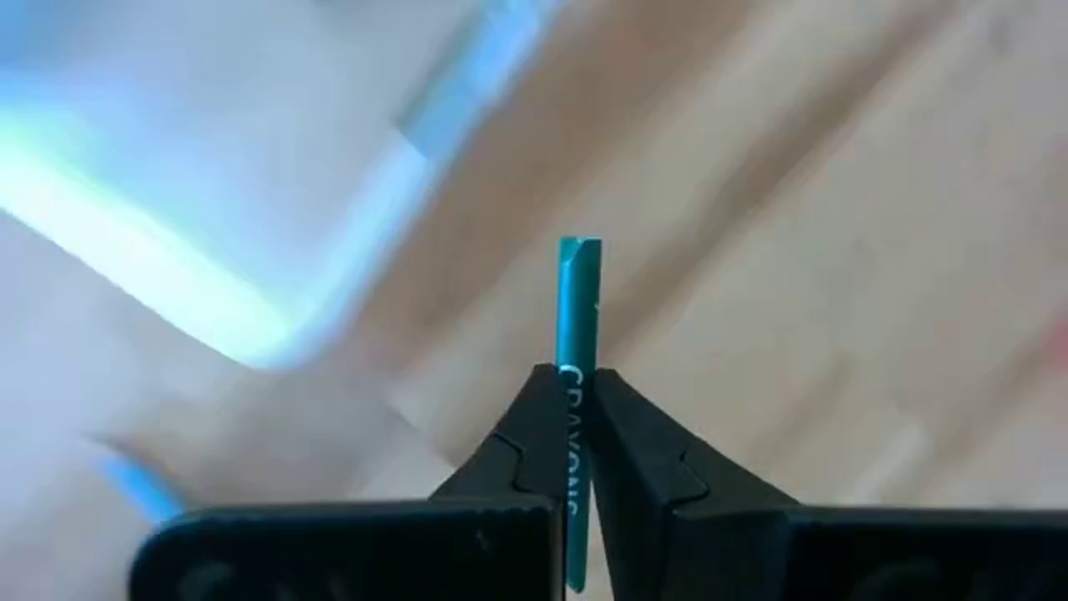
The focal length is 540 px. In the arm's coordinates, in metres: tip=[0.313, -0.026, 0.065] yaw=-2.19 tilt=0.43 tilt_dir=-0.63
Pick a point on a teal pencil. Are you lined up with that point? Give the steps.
Teal pencil: pixel (578, 301)
Where the gripper would land: (570, 381)
Error right in the picture ~ -0.003 m
Error up in the picture ~ 0.018 m
Picture right, in the arm's axes = (cos(yaw), sin(yaw)) = (cos(-2.19), sin(-2.19)) = (-0.580, -0.814)
Picture up, in the arm's axes = (-sin(yaw), cos(yaw)) = (0.814, -0.580)
Move = error right * picture right + error up * picture up = -0.003 * (-0.580, -0.814) + 0.018 * (0.814, -0.580) = (0.016, -0.008) m
Goal = tip + move = (0.313, -0.026) + (0.016, -0.008) = (0.329, -0.034) m
Length of the move = sqrt(0.016**2 + (-0.008)**2) = 0.018 m
Lined up (within 0.02 m)? 0.018 < 0.02, so yes
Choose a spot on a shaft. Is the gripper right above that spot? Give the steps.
Shaft: pixel (573, 388)
Where the gripper would land: (570, 381)
Error right in the picture ~ -0.004 m
Error up in the picture ~ 0.003 m
Picture right, in the arm's axes = (cos(yaw), sin(yaw)) = (cos(-2.19), sin(-2.19)) = (-0.580, -0.814)
Picture up, in the arm's axes = (-sin(yaw), cos(yaw)) = (0.814, -0.580)
Move = error right * picture right + error up * picture up = -0.004 * (-0.580, -0.814) + 0.003 * (0.814, -0.580) = (0.005, 0.002) m
Goal = tip + move = (0.313, -0.026) + (0.005, 0.002) = (0.318, -0.024) m
Length of the move = sqrt(0.005**2 + 0.002**2) = 0.005 m
Lined up (within 0.02 m)? 0.005 < 0.02, so yes
